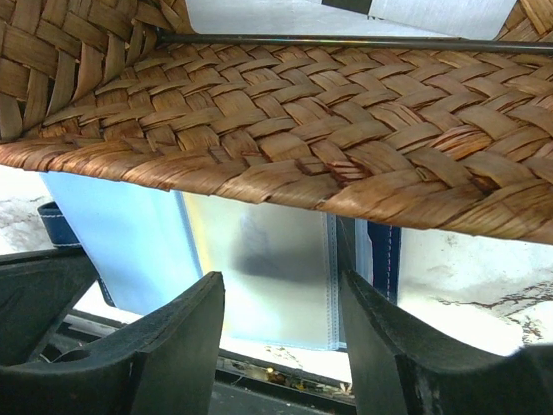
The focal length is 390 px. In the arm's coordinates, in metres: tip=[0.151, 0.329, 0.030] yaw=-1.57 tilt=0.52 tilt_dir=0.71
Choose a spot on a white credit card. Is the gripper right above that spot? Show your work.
White credit card: at (469, 12)
Where the gripper would land: (286, 273)
Gap right in the picture ≈ 0.051 m
Gap up in the picture ≈ 0.089 m
Picture right, in the arm's axes = (cos(yaw), sin(yaw)) = (cos(-1.57), sin(-1.57)) = (0.001, -1.000)
Picture up, in the arm's axes = (-sin(yaw), cos(yaw)) = (1.000, 0.001)
Move = gap right * picture right + gap up * picture up = 0.051 * (0.001, -1.000) + 0.089 * (1.000, 0.001) = (0.089, -0.051) m
Target = tip + move = (0.151, 0.329) + (0.089, -0.051) = (0.240, 0.278) m
Distance to move = sqrt(0.089^2 + (-0.051)^2) = 0.103 m
Lined up (within 0.02 m)? 0.103 >= 0.02, so no
